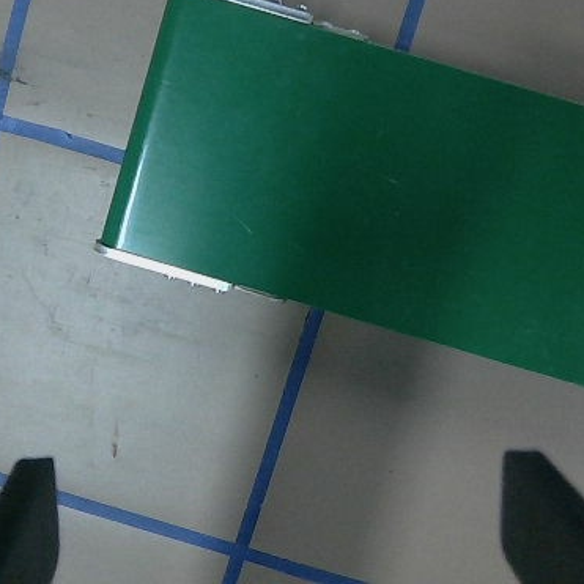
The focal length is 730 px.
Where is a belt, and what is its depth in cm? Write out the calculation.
Location: (417, 206)
Edges: (406, 332), (480, 76)
Size in the image = sqrt((480 - 406)^2 + (332 - 76)^2) = 266 px
True size ≈ 14.7 cm
Distance = focal length * true size / size in the image = 730 * 14.7 / 266 = 40.3 cm
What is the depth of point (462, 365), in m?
0.483
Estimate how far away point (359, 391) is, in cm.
48.7
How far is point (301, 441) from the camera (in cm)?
49.3
